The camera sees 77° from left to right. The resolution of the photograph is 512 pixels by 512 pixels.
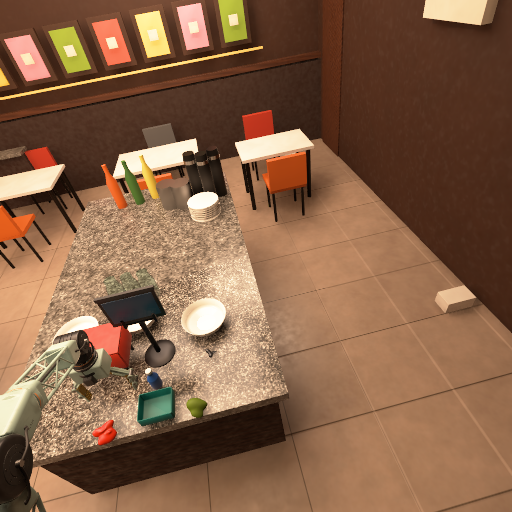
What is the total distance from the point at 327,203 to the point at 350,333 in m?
2.028

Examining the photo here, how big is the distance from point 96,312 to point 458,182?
9.859ft

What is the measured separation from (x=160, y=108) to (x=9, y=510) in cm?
527.4

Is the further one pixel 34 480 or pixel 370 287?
pixel 370 287

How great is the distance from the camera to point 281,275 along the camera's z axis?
3394mm

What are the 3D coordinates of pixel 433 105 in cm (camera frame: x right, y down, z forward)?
(155.7, -132.0, 283.3)

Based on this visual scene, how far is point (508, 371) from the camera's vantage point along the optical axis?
235.6 cm

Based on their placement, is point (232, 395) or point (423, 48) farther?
point (423, 48)

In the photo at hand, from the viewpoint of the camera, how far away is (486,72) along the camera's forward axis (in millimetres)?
2249

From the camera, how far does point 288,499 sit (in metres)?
1.969

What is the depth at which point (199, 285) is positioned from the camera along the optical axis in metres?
2.138

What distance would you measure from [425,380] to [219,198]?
2.214 m

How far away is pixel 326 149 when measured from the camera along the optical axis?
17.922 feet

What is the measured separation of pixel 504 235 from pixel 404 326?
101.6 cm

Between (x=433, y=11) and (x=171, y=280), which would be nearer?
(x=171, y=280)

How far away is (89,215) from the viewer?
302.6 cm

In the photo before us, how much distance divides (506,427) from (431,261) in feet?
5.172

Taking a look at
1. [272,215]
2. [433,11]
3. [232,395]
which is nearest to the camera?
[232,395]

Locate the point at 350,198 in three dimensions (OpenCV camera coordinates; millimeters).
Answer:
(1253, -762, 4281)

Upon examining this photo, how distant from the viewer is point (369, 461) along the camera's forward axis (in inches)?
81.03

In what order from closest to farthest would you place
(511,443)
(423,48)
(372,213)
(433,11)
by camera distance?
(511,443)
(433,11)
(423,48)
(372,213)

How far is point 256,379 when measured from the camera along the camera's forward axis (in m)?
1.595

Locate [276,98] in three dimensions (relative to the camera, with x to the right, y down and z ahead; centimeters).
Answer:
(33.3, -255.9, 524.6)
